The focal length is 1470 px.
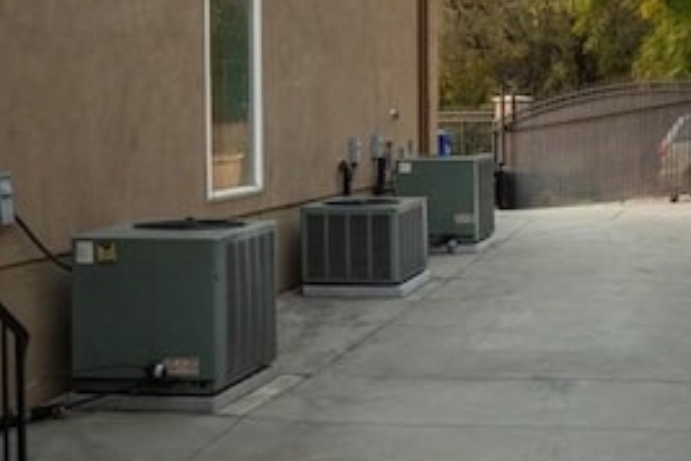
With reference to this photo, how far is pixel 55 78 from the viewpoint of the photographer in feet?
25.8

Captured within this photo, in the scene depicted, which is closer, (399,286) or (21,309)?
(21,309)

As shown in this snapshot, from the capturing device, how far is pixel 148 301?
7693 mm

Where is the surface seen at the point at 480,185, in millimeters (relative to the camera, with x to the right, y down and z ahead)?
(1386, -466, 15114)

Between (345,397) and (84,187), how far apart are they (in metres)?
1.86

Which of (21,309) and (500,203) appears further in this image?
(500,203)

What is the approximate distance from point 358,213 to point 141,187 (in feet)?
9.37

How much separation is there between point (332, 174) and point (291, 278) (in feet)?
5.03

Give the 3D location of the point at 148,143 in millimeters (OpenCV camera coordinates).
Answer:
(-1186, -529, 9033)

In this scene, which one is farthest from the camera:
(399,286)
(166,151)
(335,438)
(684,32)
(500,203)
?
(684,32)

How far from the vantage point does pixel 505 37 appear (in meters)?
41.0

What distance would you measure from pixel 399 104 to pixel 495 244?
1793 millimetres

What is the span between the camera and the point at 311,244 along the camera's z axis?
1162 cm

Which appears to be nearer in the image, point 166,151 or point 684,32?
point 166,151

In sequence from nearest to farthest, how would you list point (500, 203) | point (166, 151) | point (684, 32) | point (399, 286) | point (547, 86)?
point (166, 151)
point (399, 286)
point (500, 203)
point (684, 32)
point (547, 86)

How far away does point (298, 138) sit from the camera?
40.0ft

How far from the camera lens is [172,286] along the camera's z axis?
301 inches

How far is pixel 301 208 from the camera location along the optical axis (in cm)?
1187

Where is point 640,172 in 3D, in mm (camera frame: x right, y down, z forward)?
(4853, -953, 23949)

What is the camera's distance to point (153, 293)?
25.2ft

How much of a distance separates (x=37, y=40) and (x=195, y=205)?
2.39 meters

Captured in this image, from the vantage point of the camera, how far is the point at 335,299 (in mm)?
11582

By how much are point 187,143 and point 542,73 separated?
1278 inches
